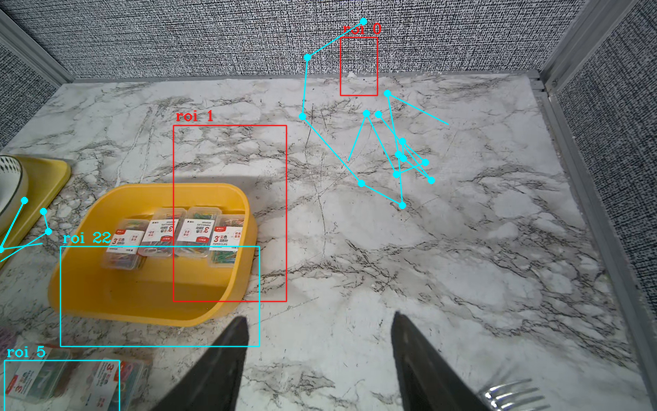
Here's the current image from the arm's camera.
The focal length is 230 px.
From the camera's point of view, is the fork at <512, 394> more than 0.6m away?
No
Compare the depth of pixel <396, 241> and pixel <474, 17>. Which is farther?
pixel <474, 17>
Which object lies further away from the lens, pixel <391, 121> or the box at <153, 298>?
pixel <391, 121>
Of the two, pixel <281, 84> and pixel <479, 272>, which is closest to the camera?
pixel <479, 272>
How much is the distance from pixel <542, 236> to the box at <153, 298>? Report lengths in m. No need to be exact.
0.53
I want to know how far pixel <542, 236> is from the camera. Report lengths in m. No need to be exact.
0.30
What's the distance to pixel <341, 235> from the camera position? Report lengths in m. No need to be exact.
0.33
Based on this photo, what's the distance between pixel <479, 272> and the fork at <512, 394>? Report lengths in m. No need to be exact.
0.11
